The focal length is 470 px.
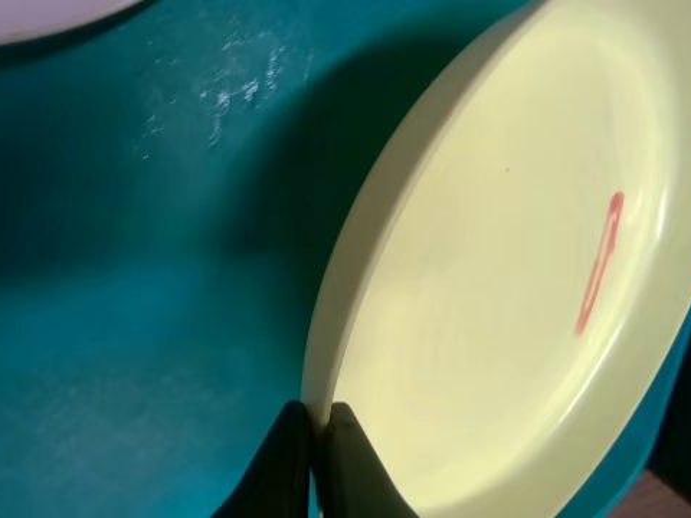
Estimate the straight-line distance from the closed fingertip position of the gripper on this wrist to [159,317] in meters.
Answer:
0.06

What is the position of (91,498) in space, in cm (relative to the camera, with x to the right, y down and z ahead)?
(-7.4, 7.0, 13.0)

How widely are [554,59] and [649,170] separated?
0.07 metres

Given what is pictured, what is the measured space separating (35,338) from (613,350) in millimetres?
205

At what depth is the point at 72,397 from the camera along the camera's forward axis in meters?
0.12

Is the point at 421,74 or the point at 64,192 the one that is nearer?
the point at 64,192

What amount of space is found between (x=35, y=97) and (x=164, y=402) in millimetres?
87

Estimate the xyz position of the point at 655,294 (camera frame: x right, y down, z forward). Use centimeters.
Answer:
(12.3, 1.4, 19.3)

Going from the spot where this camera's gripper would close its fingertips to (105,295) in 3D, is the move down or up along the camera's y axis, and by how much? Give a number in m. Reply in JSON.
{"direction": "up", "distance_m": 0.024}

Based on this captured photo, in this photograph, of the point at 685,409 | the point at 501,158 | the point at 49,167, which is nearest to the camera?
the point at 49,167

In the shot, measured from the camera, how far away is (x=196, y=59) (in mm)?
116

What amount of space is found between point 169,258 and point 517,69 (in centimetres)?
10.4

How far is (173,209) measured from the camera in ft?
0.40

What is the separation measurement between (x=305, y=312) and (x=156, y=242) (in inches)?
2.02

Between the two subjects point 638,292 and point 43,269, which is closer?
point 43,269

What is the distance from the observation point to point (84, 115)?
106 millimetres

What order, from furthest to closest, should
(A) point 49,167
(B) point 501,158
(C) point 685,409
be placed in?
(C) point 685,409
(B) point 501,158
(A) point 49,167

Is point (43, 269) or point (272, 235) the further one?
point (272, 235)

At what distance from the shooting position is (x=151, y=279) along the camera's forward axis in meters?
0.12

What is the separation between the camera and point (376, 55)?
0.455 feet

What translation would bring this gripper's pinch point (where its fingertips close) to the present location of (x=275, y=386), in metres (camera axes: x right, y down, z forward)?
(-0.016, 0.007, 0.055)

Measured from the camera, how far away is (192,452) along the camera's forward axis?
14.2 centimetres

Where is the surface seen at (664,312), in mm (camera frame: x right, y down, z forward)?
(127, 22, 193)

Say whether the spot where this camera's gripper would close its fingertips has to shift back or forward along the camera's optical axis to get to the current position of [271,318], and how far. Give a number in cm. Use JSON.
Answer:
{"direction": "forward", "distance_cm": 4.8}

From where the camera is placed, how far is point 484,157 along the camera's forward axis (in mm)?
129

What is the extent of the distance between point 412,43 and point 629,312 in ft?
0.45

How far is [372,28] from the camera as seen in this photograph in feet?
0.45
